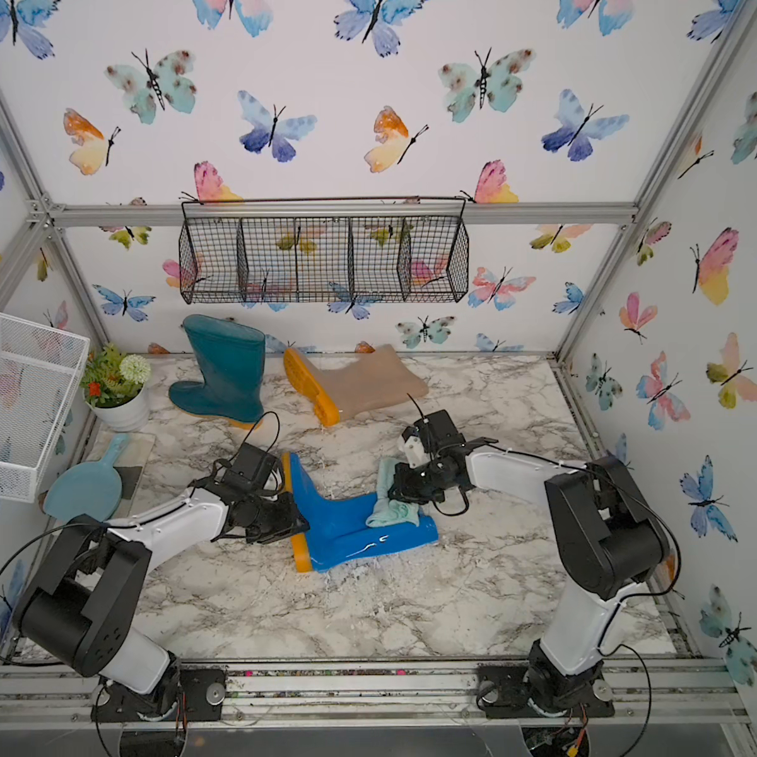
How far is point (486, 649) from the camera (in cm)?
80.2
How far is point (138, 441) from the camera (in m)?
1.06
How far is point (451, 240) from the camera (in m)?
0.97
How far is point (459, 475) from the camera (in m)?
0.73
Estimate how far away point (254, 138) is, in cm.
86.4
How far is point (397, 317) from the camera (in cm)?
120.5
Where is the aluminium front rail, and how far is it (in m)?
(12, 696), 0.763 m
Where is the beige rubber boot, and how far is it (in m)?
(382, 375), 1.181 m
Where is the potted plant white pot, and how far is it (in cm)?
(130, 414), 102.0 cm
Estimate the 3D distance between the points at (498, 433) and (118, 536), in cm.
86.3
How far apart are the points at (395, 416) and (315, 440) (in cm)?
20.0
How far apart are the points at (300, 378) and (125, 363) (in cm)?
38.3
